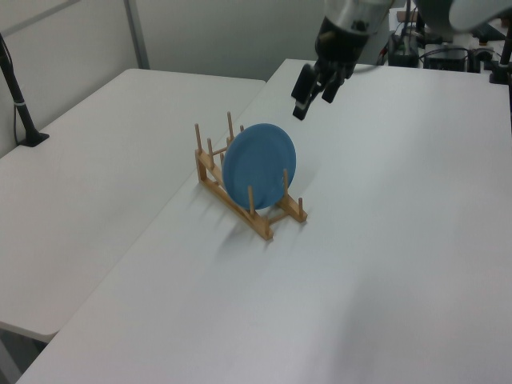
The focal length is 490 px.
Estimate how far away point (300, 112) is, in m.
0.80
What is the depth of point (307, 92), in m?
0.75
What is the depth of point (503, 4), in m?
0.61
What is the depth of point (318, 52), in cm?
75.1
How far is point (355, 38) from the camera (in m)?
0.72
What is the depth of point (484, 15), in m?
0.61
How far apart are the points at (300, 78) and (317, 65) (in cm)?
3.6
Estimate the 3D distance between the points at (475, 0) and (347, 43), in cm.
18.3
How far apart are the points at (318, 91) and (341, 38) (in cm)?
9.4
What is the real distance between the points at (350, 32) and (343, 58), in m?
0.04
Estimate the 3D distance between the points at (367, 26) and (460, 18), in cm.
13.1
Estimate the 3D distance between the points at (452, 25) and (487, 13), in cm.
4.4
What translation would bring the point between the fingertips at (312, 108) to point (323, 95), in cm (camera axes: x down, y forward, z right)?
-2.8, 2.6, 2.3
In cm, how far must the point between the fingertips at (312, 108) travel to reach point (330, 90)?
4.9
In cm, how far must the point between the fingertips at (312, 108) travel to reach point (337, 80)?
6.3
